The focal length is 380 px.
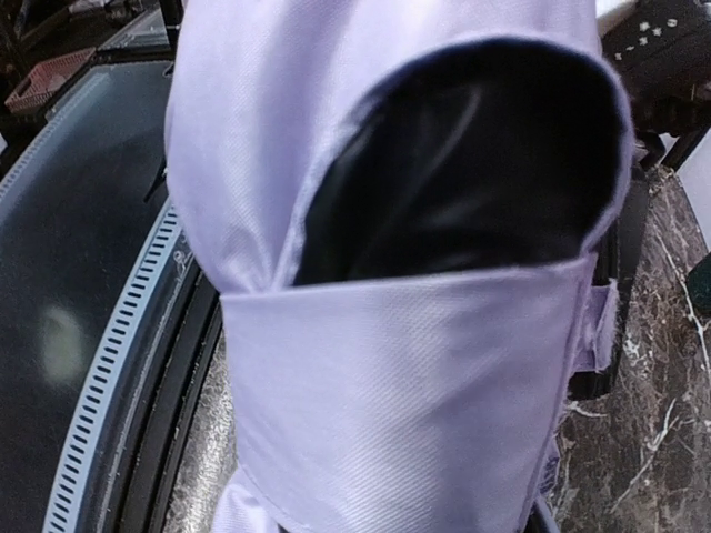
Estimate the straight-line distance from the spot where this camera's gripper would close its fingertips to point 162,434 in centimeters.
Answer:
28.0

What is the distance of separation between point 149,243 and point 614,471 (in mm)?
565

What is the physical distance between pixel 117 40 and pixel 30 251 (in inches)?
21.92

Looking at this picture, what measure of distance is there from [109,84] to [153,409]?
1.997 ft

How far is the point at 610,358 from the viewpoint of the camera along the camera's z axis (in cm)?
9.4

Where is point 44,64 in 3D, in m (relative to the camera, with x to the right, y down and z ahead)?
(-0.969, -0.653, 0.840)

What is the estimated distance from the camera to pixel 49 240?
390mm

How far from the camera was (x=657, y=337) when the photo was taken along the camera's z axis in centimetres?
36.5

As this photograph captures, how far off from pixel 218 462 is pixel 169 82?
0.597 metres

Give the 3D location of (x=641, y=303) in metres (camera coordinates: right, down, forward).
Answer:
(0.384, 0.047, 0.389)

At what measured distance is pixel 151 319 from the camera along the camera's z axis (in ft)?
1.146

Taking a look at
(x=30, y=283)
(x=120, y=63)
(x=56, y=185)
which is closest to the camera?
(x=30, y=283)

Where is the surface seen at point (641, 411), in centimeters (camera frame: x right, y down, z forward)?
(33.5, 16.3, 31.8)

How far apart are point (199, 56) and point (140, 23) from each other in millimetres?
927

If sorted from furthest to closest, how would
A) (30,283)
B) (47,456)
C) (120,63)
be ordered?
(120,63), (30,283), (47,456)

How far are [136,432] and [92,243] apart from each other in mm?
234

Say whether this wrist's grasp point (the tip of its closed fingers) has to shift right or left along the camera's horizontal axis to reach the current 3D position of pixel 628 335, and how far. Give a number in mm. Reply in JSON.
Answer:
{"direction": "right", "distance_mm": 339}

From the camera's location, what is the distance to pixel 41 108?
21.18 inches

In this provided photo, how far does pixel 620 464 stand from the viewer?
290 mm

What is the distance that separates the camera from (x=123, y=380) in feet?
1.033

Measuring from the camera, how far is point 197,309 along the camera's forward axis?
0.359m

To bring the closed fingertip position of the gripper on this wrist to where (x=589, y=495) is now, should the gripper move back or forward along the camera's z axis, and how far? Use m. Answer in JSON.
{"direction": "back", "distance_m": 0.037}

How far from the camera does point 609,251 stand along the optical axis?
0.101 meters

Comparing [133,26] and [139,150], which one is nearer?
[139,150]

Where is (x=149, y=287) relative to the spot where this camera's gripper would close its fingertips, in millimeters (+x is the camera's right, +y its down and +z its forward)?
(-206, -31, 271)

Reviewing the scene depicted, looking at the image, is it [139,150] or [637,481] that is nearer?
[637,481]

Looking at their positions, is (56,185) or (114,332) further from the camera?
(56,185)
